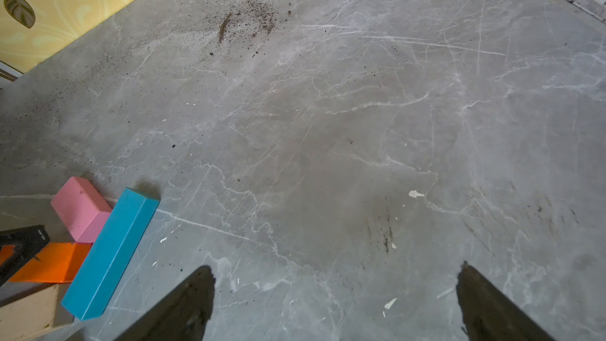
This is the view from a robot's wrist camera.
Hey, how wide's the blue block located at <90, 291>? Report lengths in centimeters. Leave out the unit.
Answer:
3.3
